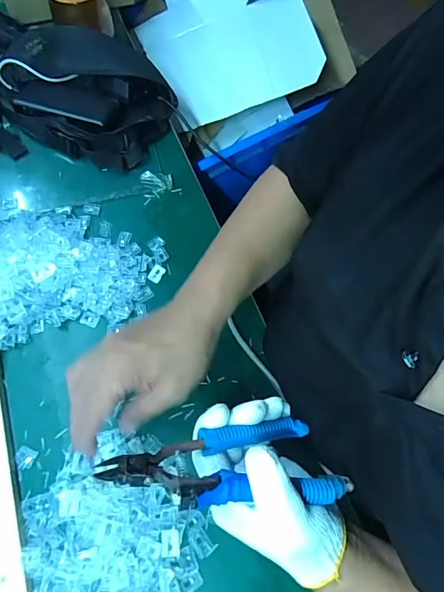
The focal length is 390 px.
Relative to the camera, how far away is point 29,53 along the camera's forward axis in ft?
2.013

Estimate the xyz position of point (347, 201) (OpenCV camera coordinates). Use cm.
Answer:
(9.4, -7.1, 28.6)

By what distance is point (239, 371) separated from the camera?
1.498 ft

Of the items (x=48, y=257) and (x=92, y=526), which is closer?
(x=92, y=526)

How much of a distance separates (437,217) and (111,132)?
47.7cm

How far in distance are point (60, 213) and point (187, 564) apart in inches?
16.63

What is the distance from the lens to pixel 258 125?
74.7cm

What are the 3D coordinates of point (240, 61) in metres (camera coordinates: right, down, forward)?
(0.041, -0.521, 0.820)

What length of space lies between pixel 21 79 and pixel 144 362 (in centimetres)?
52.4

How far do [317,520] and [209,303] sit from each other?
189 millimetres

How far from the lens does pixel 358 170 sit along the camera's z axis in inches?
11.13

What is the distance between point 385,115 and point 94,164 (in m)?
0.420

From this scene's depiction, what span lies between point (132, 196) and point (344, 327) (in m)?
0.371

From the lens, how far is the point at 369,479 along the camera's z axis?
32.8cm

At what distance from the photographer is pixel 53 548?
0.387 m

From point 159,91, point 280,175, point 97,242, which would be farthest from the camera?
point 159,91

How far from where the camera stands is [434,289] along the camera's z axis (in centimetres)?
22.1

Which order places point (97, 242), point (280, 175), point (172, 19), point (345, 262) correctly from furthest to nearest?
point (172, 19) → point (97, 242) → point (280, 175) → point (345, 262)

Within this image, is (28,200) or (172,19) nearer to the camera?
(28,200)

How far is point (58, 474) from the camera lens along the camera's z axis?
0.417m

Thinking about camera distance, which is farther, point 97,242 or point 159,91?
point 159,91

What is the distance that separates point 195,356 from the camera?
1.156 feet

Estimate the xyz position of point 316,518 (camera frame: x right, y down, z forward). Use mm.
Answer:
(70, 162, 311)
